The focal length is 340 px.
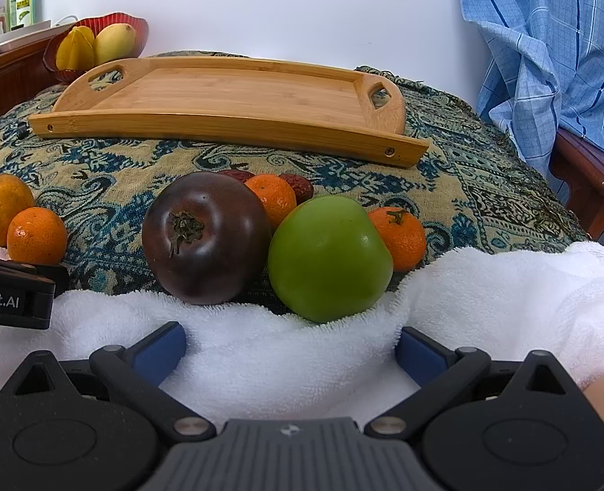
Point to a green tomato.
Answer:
(329, 258)

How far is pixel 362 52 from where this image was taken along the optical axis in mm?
671

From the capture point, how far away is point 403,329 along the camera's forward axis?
14.0 centimetres

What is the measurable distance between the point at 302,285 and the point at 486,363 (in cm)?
8.3

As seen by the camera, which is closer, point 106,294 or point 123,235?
point 106,294

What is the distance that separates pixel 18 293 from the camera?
8.4 centimetres

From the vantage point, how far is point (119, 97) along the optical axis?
0.325m

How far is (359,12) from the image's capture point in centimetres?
61.1

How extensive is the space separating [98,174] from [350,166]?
201 millimetres

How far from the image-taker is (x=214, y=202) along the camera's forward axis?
14.6 cm

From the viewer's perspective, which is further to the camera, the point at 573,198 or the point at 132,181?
the point at 573,198

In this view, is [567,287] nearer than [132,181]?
Yes

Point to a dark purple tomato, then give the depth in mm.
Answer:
[204,237], 143 mm

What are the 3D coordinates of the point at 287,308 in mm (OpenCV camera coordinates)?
(-7, 30, 158)

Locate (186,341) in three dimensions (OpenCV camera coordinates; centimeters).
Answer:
(-5.0, 4.2, 13.7)

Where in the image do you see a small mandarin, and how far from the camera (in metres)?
(276, 196), 0.188 metres

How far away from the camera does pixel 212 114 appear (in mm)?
246

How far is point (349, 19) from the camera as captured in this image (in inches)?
24.52

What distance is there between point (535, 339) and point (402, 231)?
94 mm

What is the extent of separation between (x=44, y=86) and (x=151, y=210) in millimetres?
638
